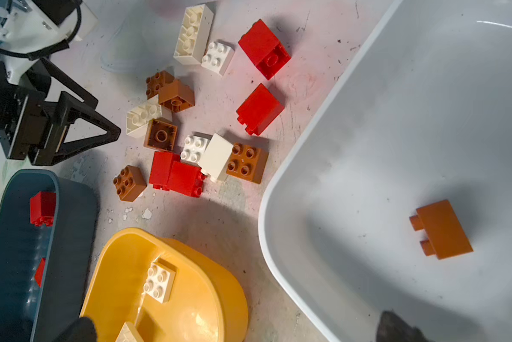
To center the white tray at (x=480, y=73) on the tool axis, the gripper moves seven inches right and two inches up.
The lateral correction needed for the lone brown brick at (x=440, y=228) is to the right.
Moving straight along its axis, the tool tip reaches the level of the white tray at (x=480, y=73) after six inches.
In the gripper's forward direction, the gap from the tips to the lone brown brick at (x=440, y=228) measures three inches.
